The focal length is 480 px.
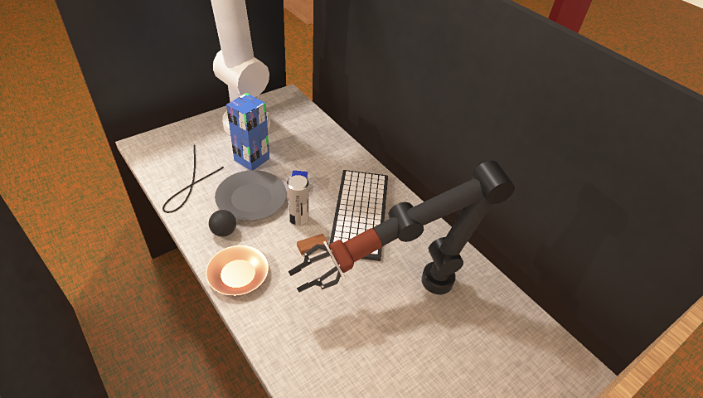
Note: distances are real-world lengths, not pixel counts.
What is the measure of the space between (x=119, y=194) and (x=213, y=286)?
1299 millimetres

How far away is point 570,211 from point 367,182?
1.737ft

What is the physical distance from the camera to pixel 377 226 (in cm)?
100.5

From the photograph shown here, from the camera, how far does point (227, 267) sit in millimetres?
1129

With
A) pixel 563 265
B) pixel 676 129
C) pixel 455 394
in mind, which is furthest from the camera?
pixel 563 265

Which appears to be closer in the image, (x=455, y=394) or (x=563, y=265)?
(x=455, y=394)

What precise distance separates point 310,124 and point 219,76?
1.038 feet

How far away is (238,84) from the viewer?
4.323ft

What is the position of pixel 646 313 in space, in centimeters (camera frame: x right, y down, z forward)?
(61.1, 23.6, 99.8)

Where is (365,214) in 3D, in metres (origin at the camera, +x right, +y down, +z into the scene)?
(0.036, 0.040, 1.260)

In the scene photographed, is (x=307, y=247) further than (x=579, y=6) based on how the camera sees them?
No

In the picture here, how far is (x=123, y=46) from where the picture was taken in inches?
52.40

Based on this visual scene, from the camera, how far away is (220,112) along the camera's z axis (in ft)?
5.092

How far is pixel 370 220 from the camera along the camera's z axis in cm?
124.5

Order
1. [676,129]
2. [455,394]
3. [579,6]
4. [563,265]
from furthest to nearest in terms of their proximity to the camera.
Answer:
[579,6] → [563,265] → [455,394] → [676,129]

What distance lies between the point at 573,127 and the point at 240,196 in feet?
2.698

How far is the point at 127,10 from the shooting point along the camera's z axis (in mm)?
1279

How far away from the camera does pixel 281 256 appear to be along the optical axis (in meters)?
1.167

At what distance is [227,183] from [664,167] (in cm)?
100.1

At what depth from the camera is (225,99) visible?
5.393 ft

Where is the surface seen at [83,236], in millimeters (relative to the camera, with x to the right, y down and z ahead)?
(-1091, 153, 1958)

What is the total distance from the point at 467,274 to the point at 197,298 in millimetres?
1077
